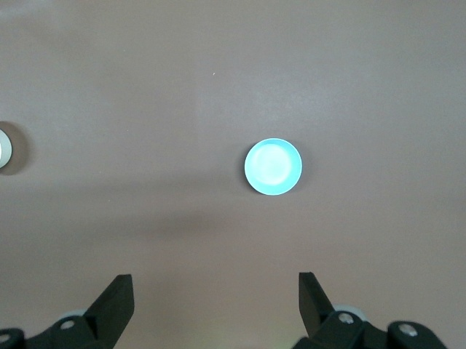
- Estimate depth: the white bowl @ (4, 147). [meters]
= 0.603
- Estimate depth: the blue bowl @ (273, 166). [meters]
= 0.628
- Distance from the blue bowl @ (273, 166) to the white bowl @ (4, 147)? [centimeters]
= 58.6
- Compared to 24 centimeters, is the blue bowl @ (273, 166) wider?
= Nope
